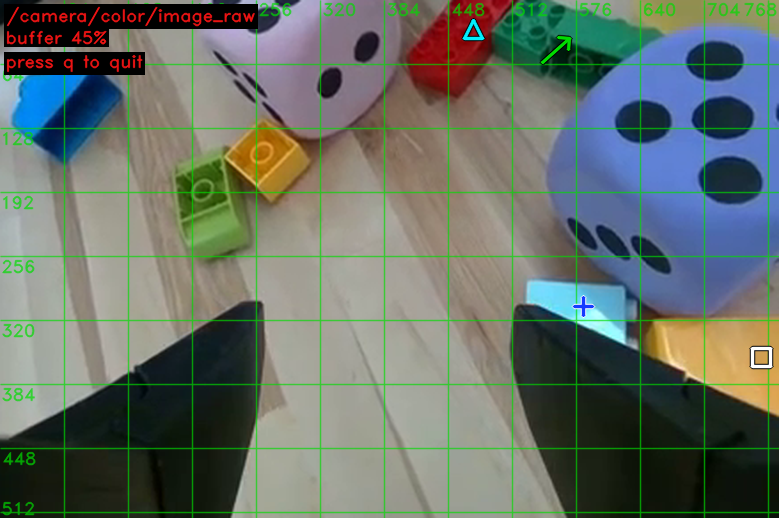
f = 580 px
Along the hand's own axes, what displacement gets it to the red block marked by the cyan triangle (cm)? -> 6.1 cm to the right, then 4.7 cm up, then 22.9 cm forward.
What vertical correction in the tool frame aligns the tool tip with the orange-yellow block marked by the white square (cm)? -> 5.5 cm down.
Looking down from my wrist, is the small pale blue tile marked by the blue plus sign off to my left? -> Nope.
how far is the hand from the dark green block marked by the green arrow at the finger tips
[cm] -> 22.3 cm.
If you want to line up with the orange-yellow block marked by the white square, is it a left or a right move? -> Right.
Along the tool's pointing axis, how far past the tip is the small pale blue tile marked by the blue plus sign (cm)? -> 11.4 cm.
